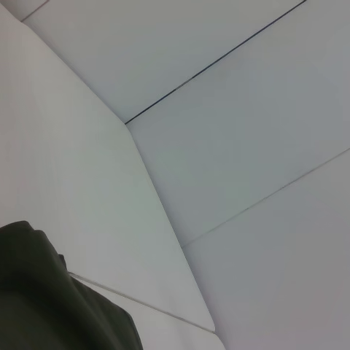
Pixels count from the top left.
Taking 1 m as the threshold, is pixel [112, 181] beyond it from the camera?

no

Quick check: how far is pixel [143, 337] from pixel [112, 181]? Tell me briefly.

Pixel [143, 337] and pixel [112, 181] sit about 0.315 m from each other.

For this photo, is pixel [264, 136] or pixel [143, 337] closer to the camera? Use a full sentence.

Of pixel [264, 136] and pixel [143, 337], nearest the camera position is pixel [143, 337].

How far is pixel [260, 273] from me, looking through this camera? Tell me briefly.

From the lens, pixel [260, 273] is about 0.878 m away.

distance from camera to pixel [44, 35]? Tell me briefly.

The photo places pixel [44, 35] at a depth of 0.886 m.

